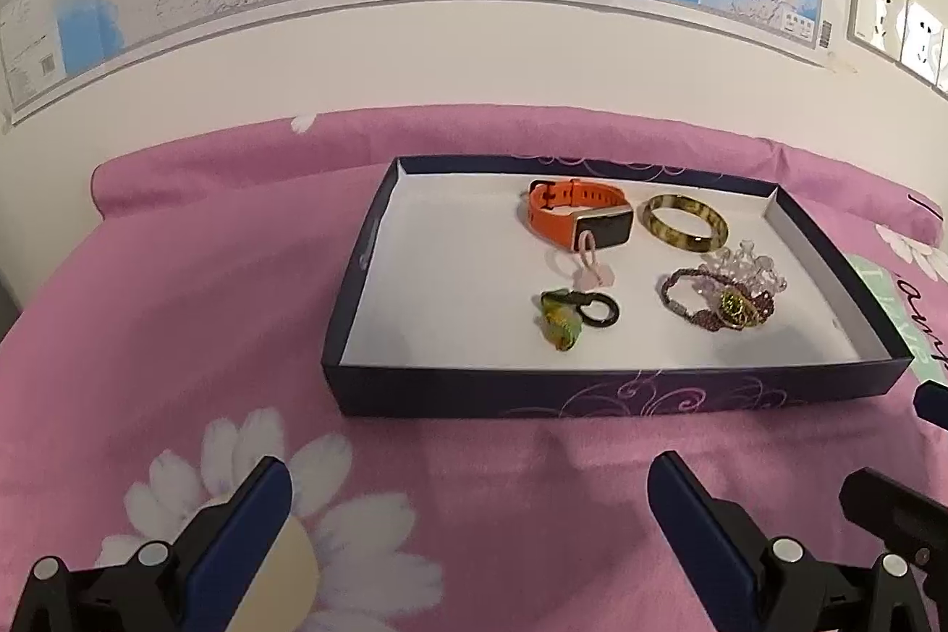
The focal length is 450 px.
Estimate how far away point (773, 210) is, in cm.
28.5
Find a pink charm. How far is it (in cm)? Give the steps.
Pixel: (594, 276)
Endpoints: (594, 237), (594, 289)
Apparent size = 289 - 237 = 52 px
True size ≈ 2.7 cm
Distance = focal length × true size / apparent size = 450 × 2.7 / 52 = 23.4 cm
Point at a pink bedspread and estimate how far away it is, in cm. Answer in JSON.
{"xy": [473, 606], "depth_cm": 12.4}
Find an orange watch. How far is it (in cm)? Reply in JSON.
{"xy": [610, 217], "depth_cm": 23.9}
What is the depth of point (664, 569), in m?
0.128
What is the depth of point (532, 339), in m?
0.204
